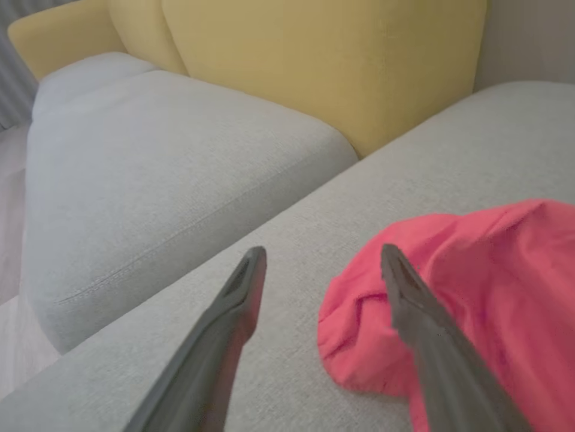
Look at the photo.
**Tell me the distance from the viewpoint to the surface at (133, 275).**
40 centimeters

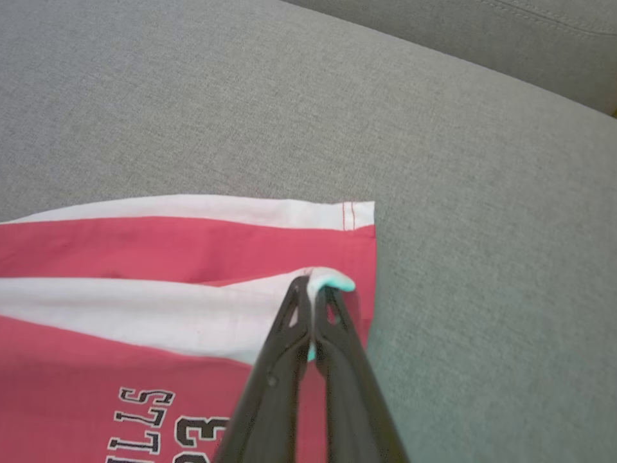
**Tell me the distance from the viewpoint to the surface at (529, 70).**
32 centimeters

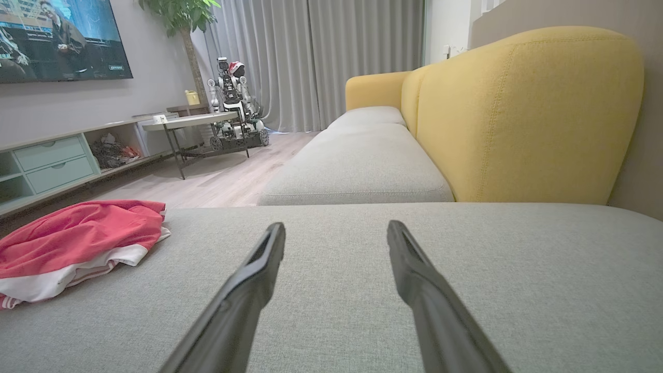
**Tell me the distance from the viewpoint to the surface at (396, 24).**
297 centimeters

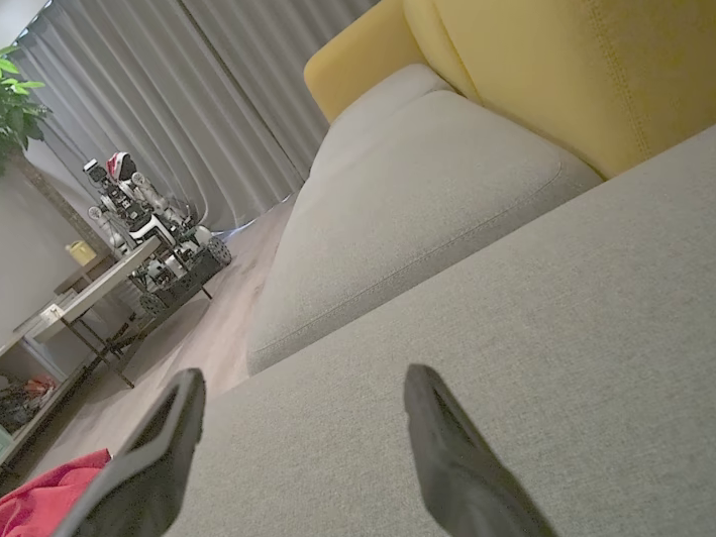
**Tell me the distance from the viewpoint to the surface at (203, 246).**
294 centimeters

